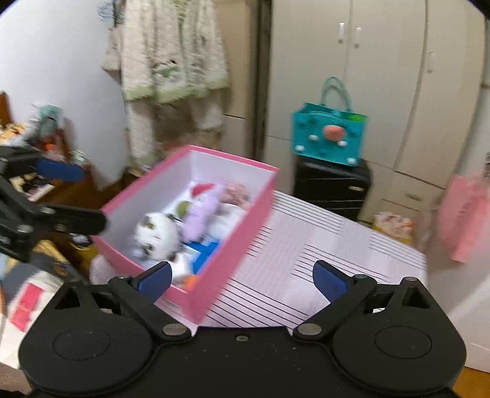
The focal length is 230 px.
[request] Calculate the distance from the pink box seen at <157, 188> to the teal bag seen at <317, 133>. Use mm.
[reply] About 689 mm apart.
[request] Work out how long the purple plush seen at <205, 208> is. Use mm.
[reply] Estimated 113 mm.
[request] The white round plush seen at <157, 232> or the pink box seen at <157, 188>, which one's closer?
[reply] The white round plush is the nearer one.
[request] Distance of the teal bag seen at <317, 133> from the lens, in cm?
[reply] It's roughly 84.6 cm from the lens.
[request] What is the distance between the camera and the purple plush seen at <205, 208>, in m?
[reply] About 0.375 m from the camera.
